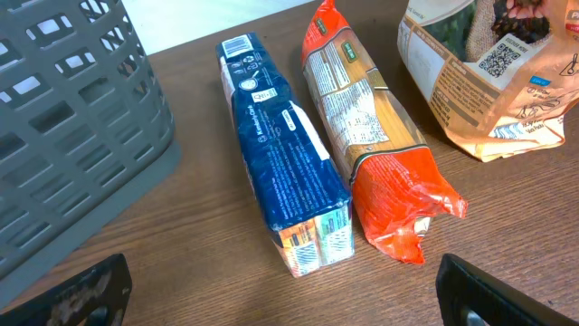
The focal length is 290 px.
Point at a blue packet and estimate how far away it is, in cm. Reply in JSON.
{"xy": [281, 163], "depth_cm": 20.4}
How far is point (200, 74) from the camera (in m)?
0.469
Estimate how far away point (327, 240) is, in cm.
19.7
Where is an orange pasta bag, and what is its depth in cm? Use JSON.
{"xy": [371, 146], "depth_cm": 22.6}
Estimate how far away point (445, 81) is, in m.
0.256
